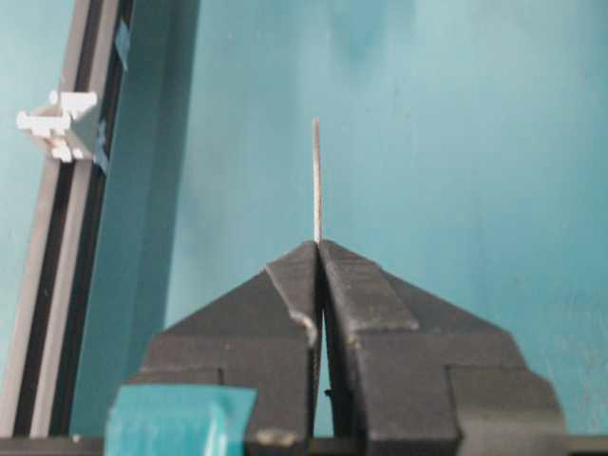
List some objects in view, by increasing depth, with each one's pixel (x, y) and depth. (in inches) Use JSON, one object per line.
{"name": "white plastic bracket", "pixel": [66, 127], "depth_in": 8.7}
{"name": "aluminum rail", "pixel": [41, 372], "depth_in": 8.7}

